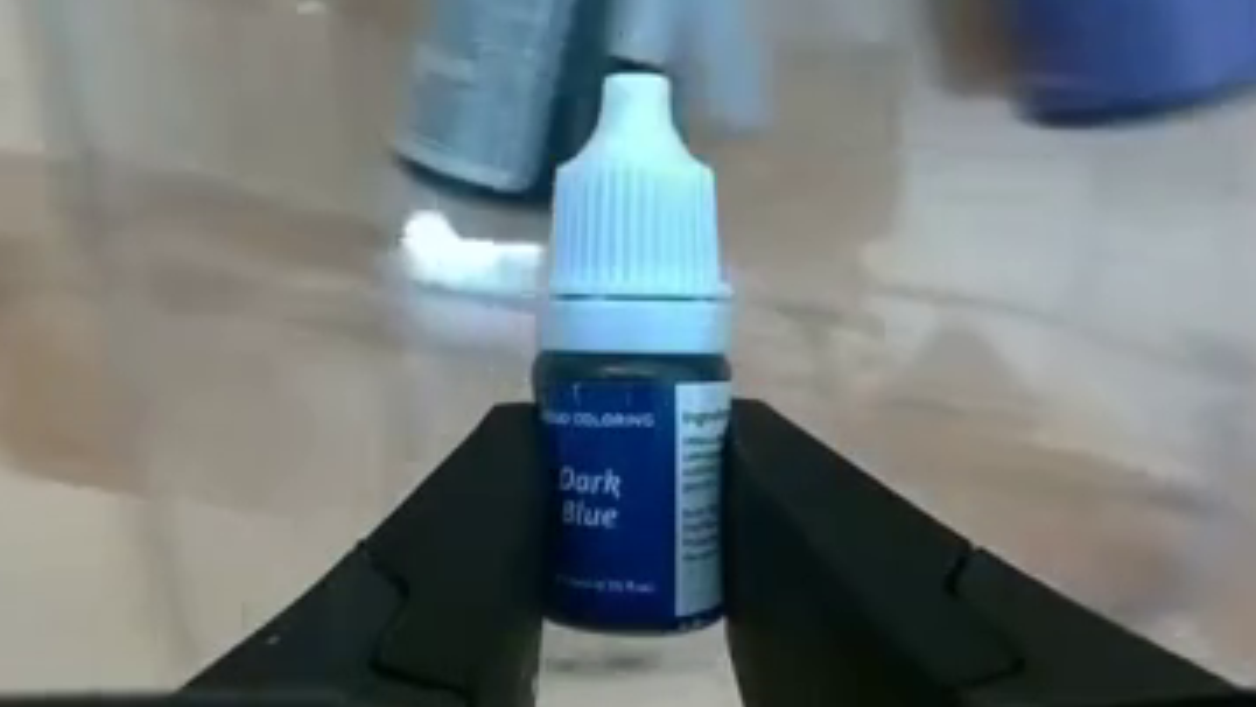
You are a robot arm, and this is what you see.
Based on the photo, the length of the small dropper bottle is estimated at 49 millimetres.
Relative to the camera, the small dropper bottle sits at a depth of 95 millimetres.
The span of the small dropper bottle from edge to edge is 16 millimetres.
